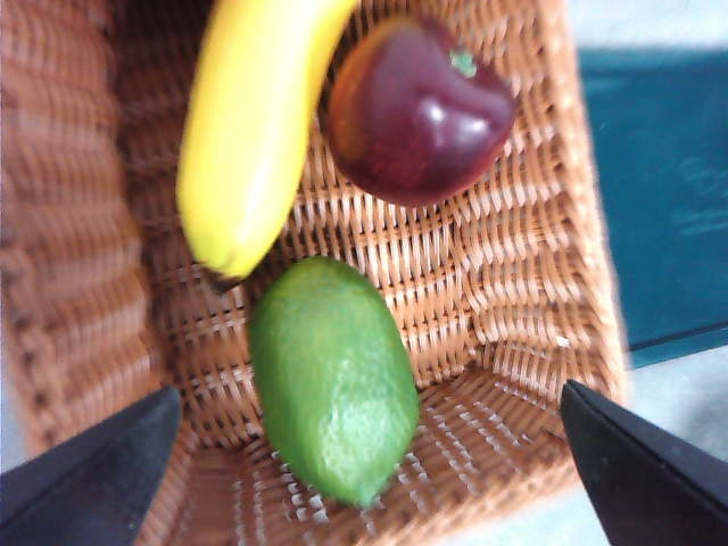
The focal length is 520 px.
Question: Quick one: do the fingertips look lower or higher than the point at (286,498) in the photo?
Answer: The fingertips are higher in the photo.

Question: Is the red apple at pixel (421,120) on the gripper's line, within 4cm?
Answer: no

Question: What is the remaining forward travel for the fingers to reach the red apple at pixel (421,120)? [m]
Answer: Around 0.069m to go.

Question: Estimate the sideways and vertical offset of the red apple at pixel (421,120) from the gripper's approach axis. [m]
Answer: Move 0.015m to the right and 0.059m up.

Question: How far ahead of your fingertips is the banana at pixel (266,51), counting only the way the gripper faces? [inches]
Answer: 3.2in.

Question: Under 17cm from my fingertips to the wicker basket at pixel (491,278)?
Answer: yes

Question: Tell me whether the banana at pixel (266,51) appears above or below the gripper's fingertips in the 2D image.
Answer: In the 2D image, the banana at pixel (266,51) is above the gripper's fingertips.

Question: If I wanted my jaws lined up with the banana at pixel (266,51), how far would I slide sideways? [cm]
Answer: 3.6cm to the left, approximately.

